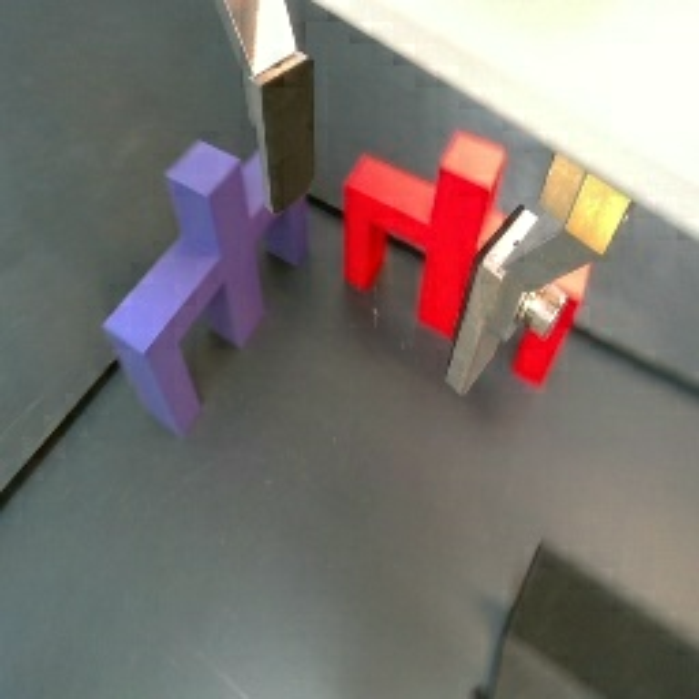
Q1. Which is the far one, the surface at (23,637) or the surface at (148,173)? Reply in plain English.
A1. Measured from the camera, the farther of the surface at (23,637) and the surface at (148,173) is the surface at (148,173).

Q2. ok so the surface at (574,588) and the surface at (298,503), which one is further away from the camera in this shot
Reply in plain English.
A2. As for the surface at (574,588) and the surface at (298,503), the farther away is the surface at (298,503).

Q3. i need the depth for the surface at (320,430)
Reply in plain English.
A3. The distance between the lens and the surface at (320,430) is 27.7 cm.

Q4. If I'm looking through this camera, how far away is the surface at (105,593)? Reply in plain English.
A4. In camera coordinates, the surface at (105,593) has a depth of 23.0 cm.

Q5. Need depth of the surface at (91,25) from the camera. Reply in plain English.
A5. From where the picture was taken, the surface at (91,25) is about 30.2 cm away.

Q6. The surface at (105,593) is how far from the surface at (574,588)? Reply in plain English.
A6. The real-world distance between the surface at (574,588) and the surface at (105,593) is approximately 24.1 cm.

